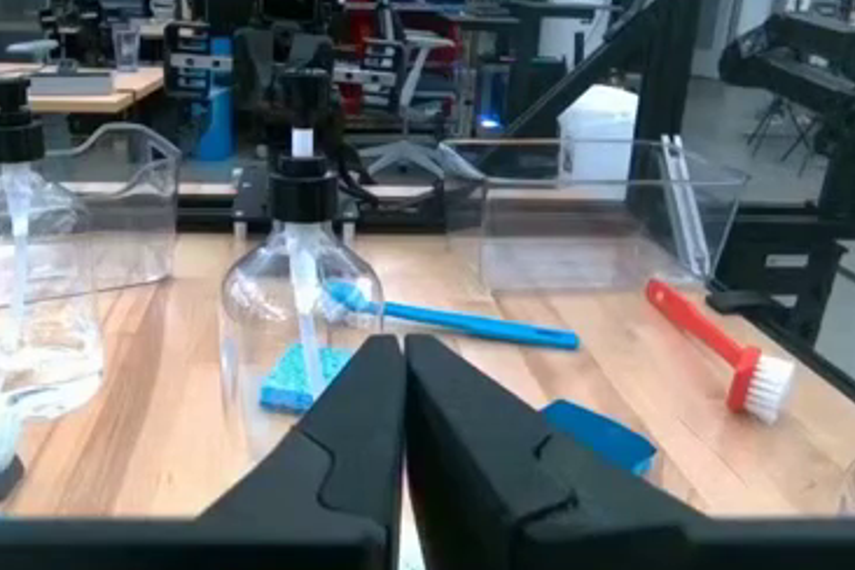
(1) TCP to the blue sponge at x=288, y=391, side/vertical/depth components? [millimeters] A rough figure will do. Write numbers in words.
Solution: left by thirty-one millimetres, down by one hundred ten millimetres, forward by one hundred seventy-nine millimetres
(2) how far ahead of the gripper tips is the bottle at x=22, y=251 along its axis
[millimeters] A rough figure will do. Write numbers in words.
Solution: two hundred eighty millimetres
(3) For the next grasp on the bottle at x=22, y=251, shift left or shift right?
Solution: left
